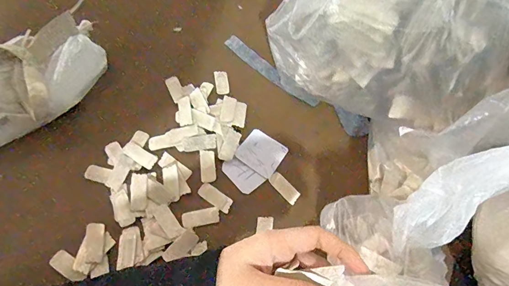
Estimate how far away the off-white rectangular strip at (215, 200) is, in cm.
39.7
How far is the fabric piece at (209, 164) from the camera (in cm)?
41.3
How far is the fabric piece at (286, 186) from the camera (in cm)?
40.8
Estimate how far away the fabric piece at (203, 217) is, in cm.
38.0
